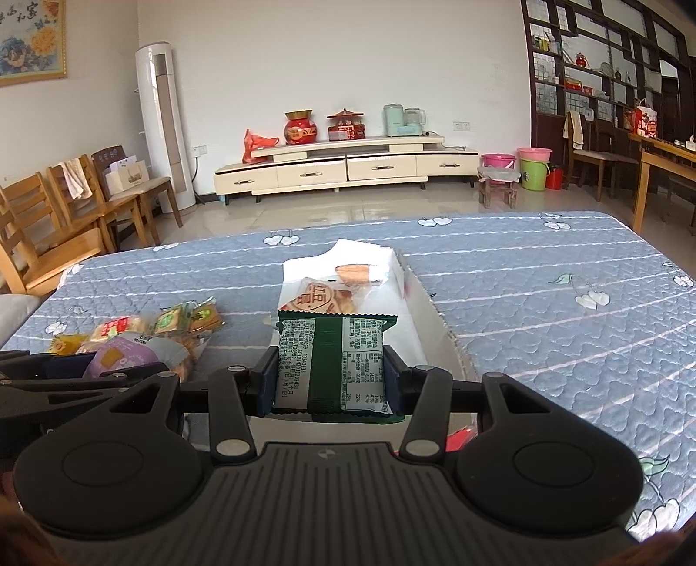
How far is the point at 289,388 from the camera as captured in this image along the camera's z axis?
116 mm

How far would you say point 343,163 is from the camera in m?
2.482

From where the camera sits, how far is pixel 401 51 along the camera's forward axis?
2.203 meters

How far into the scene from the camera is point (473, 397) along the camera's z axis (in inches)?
3.34

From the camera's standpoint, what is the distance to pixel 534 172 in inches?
89.76

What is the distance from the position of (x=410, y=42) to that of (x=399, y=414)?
116.26 inches

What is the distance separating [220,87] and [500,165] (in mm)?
2471

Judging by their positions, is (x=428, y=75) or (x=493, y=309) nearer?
(x=493, y=309)

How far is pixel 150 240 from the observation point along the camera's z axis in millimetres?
2296

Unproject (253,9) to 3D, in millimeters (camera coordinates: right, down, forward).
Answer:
(-720, -2367, 2042)

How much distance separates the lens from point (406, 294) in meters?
0.382

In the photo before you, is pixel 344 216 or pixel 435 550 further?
pixel 344 216

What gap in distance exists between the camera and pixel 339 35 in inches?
85.25

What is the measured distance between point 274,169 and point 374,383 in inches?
104.23

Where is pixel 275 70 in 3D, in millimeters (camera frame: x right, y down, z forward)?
(-522, -1793, 2340)

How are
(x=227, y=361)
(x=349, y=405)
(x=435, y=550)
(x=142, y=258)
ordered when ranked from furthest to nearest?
1. (x=142, y=258)
2. (x=227, y=361)
3. (x=349, y=405)
4. (x=435, y=550)

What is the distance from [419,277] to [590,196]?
9.593 feet

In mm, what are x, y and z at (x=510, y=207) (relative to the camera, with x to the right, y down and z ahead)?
(1201, -523, 2021)

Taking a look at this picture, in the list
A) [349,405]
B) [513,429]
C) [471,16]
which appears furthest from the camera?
[471,16]

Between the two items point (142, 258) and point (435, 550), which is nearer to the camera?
point (435, 550)

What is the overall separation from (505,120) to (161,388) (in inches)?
123.49

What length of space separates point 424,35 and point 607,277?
8.949ft

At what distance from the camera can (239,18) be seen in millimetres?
2085
